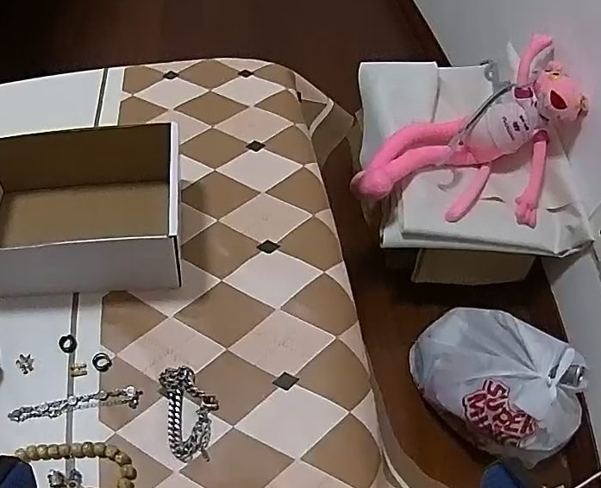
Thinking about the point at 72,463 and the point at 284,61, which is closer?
the point at 72,463

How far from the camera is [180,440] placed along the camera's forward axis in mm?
342

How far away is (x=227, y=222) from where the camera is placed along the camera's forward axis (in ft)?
1.497

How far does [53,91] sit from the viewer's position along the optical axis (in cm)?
53.8

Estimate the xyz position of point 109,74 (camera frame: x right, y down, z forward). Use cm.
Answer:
(-21.3, -19.9, 56.1)

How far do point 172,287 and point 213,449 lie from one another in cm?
13.5

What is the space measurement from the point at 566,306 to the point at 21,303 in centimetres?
84.7

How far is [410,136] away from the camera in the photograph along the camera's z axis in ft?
2.901

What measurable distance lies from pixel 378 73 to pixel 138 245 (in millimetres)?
774

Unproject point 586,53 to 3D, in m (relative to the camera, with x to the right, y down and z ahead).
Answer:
(0.476, -0.328, 0.754)

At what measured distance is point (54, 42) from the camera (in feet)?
4.305

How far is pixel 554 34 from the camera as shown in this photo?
83.1 centimetres

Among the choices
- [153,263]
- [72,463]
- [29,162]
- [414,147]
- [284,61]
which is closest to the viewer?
[72,463]

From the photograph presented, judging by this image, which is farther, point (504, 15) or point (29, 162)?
point (504, 15)

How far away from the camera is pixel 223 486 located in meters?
0.326

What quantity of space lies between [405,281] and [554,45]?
0.524m

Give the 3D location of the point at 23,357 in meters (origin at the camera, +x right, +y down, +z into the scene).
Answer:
(-0.209, 0.082, 0.358)

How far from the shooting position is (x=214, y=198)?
470 millimetres

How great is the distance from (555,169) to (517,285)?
0.251m

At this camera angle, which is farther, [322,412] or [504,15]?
[504,15]

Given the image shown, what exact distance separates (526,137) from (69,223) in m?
0.728

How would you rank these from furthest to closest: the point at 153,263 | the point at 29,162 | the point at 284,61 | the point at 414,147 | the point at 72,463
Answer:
1. the point at 284,61
2. the point at 414,147
3. the point at 29,162
4. the point at 153,263
5. the point at 72,463

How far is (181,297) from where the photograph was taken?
0.410m
